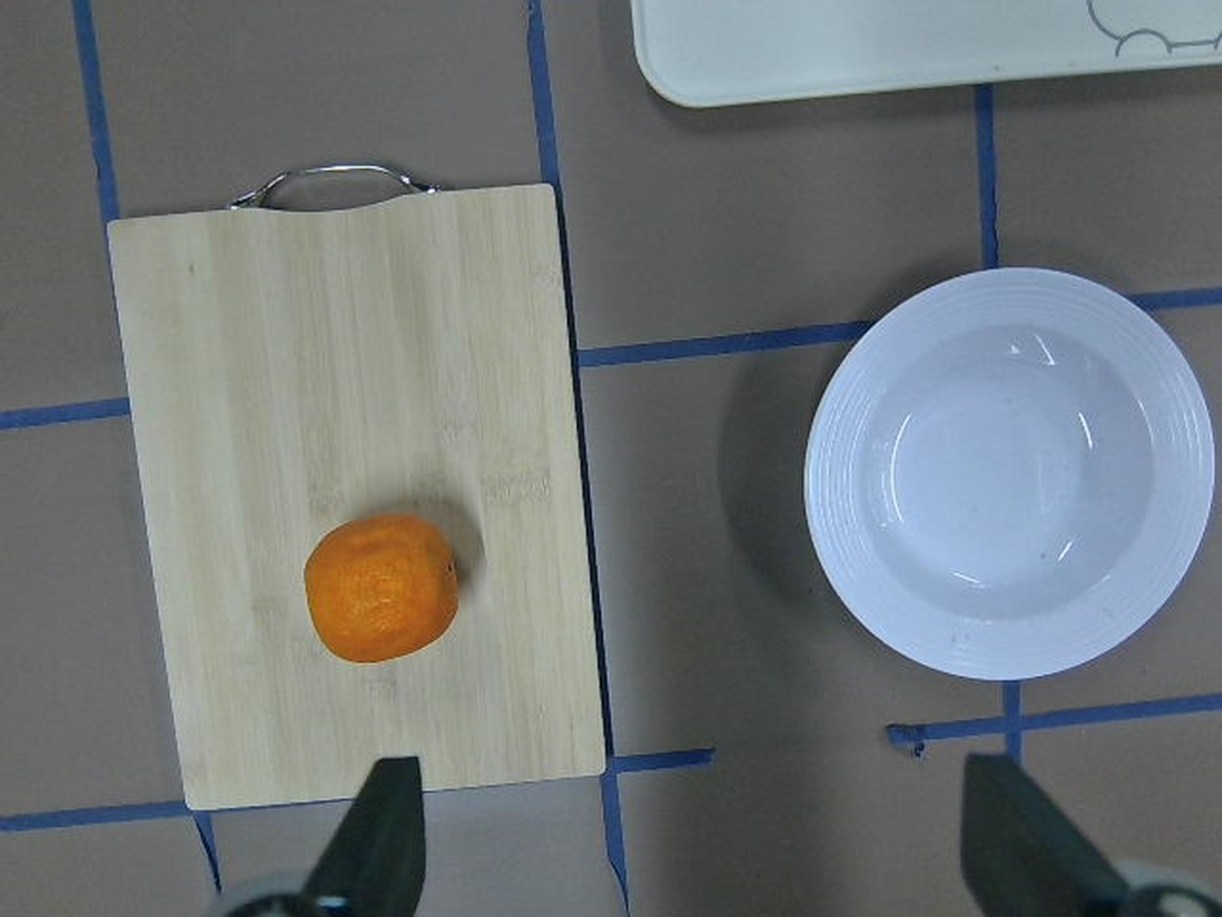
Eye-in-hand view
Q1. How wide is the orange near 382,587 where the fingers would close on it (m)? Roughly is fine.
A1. 0.07 meters.

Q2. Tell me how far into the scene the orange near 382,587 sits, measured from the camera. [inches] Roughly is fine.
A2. 17 inches.

